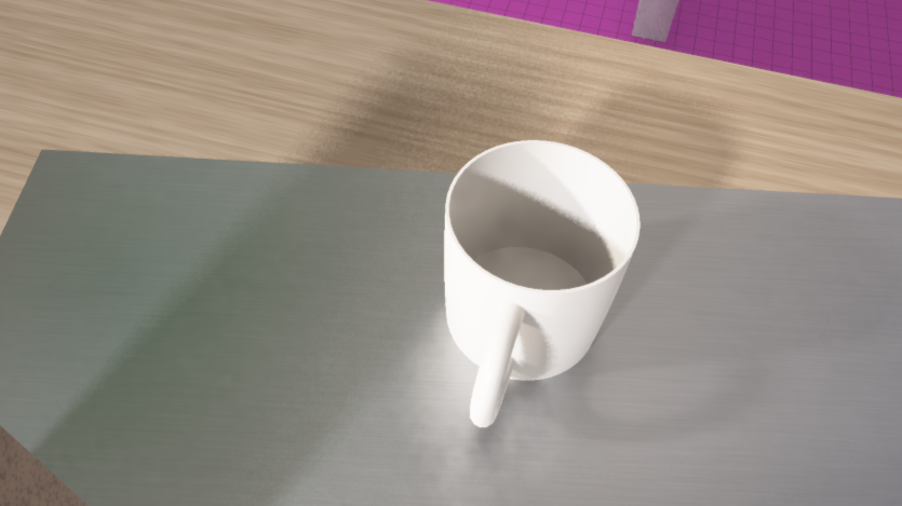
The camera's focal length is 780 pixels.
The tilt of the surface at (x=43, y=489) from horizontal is 90 deg.
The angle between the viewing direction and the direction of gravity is 35 deg.
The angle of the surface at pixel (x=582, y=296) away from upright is 0 deg.
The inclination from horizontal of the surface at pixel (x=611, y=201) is 89 deg.
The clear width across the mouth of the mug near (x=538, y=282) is 75 millimetres.
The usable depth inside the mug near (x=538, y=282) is 73 millimetres.
